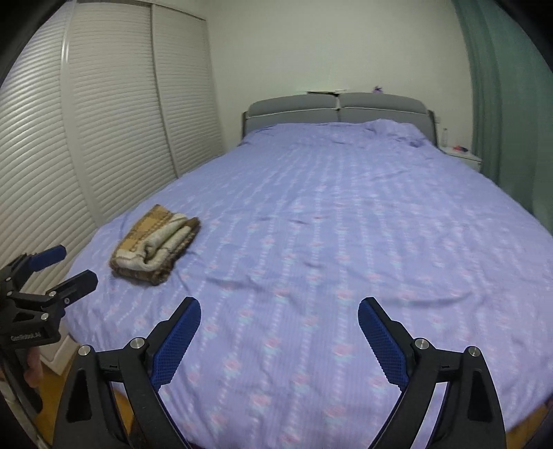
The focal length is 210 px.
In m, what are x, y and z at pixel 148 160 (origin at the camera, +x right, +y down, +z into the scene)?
(-1.026, -0.607, 1.376)

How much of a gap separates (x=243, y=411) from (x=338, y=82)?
2393mm

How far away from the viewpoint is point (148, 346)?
67 millimetres

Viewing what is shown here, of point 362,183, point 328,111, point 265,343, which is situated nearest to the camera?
point 265,343

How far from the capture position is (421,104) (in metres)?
1.379

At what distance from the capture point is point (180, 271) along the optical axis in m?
0.407

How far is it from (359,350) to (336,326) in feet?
0.166

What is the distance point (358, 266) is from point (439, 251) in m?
0.183

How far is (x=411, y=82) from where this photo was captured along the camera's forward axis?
138.4 centimetres

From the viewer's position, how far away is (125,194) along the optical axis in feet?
4.026

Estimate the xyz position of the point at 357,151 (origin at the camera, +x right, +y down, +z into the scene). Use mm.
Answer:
(414, -448, 985)

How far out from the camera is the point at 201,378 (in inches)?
9.36

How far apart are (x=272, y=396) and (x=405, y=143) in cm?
144.9

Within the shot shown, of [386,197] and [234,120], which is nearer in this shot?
[386,197]

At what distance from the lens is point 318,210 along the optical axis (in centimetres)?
50.6

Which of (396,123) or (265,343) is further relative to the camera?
(396,123)

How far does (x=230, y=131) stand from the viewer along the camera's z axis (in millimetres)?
2250

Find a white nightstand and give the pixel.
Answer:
[461,157]
